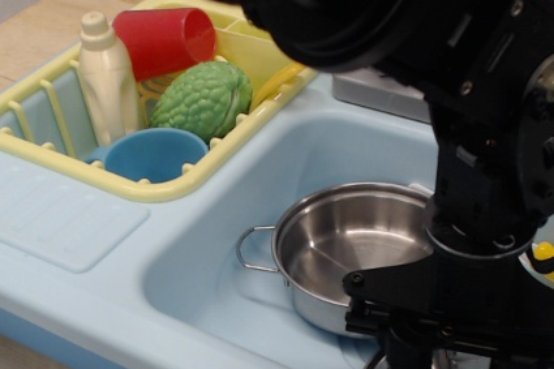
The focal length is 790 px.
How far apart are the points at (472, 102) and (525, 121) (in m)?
0.019
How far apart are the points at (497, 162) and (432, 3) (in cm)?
7.1
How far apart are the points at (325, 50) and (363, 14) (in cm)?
1.2
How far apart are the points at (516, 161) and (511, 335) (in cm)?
10.9
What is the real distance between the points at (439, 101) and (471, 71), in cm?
1.1
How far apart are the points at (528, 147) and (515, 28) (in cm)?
3.9
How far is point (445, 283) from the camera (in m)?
0.294
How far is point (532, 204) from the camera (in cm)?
25.0
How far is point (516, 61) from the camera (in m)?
0.209
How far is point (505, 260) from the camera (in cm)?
26.9
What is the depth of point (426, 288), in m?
0.318
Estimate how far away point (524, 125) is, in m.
0.221
